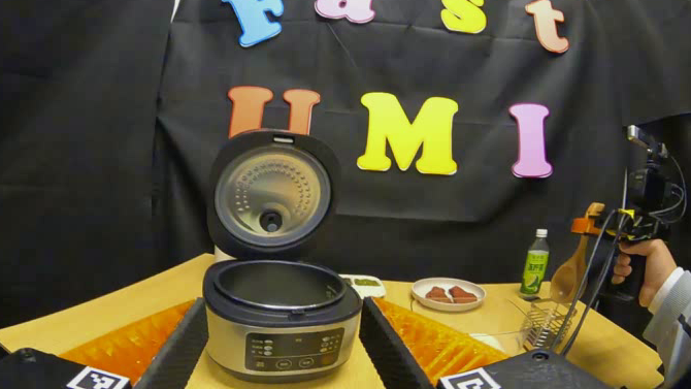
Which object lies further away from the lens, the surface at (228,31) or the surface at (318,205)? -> the surface at (228,31)
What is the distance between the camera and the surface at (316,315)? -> 41.6 centimetres
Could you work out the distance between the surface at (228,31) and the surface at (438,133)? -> 92.8 centimetres
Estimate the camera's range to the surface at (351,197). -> 116.3 centimetres
